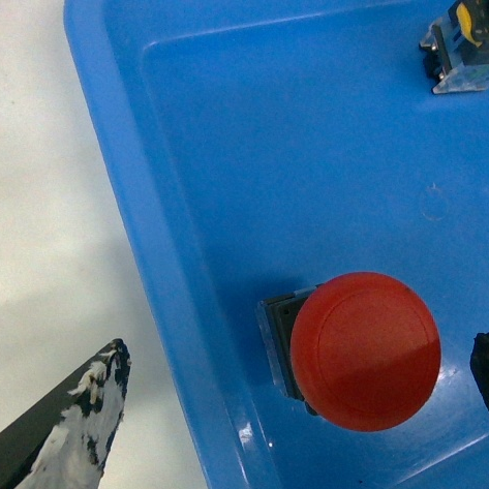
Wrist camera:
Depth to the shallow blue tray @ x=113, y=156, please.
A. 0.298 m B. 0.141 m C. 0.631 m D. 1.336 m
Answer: B
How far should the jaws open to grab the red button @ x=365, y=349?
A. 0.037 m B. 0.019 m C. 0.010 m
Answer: A
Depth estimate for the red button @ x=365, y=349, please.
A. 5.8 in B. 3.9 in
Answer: B
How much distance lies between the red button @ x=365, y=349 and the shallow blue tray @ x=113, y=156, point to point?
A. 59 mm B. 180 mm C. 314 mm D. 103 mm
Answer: D
